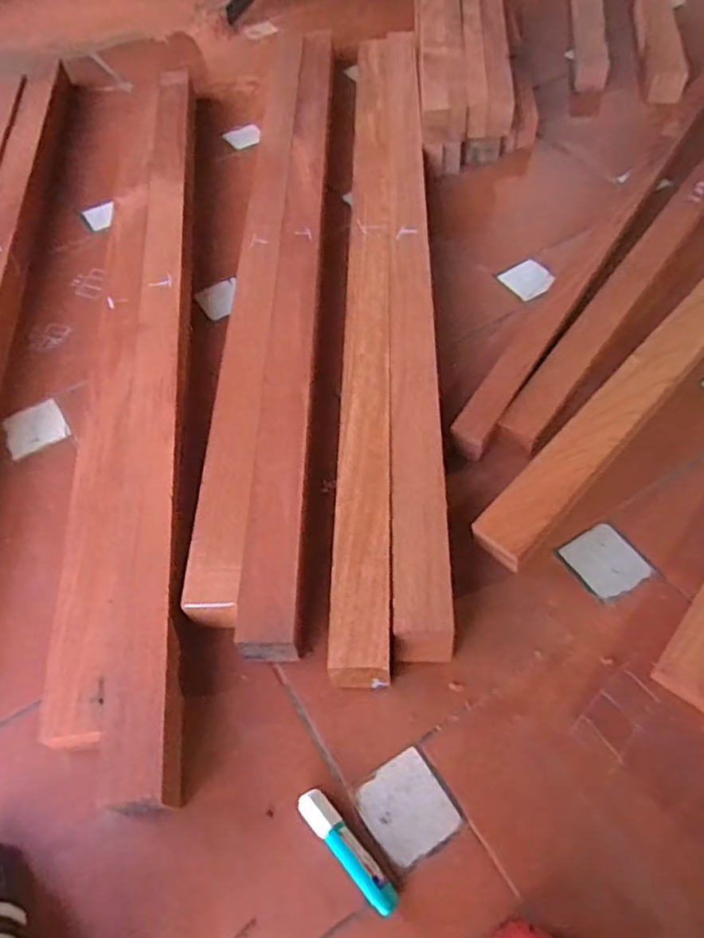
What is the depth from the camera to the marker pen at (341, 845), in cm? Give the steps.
Opposite edges: (303, 793), (394, 912)
Real span across the view ≈ 12.2 cm
Span in pixels = √((394 - 303)² + (912 - 793)²) = 150 px
Focal length ≈ 640 px
Depth = focal length × real span / span in pixels = 640 × 12.2 / 150 = 52.1 cm
